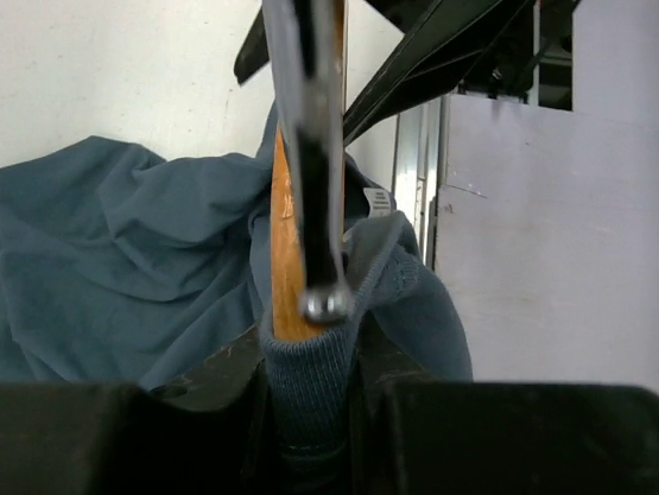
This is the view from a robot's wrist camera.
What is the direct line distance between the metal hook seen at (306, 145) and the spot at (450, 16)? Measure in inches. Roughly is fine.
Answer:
The Euclidean distance from the metal hook seen at (306, 145) to the spot at (450, 16) measures 4 in.
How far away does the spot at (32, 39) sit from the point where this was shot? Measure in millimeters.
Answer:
The camera sees the spot at (32, 39) at a depth of 431 mm.
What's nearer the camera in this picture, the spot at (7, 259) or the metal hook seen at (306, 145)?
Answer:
Comparing the spot at (7, 259) with the metal hook seen at (306, 145), the nearer to the camera is the metal hook seen at (306, 145).
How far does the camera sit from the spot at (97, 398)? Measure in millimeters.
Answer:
From the viewpoint of this photo, the spot at (97, 398) is 34 mm away.
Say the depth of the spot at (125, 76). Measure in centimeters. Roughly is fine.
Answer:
The range from the camera to the spot at (125, 76) is 43 cm.
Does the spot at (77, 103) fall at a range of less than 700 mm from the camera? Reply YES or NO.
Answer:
YES
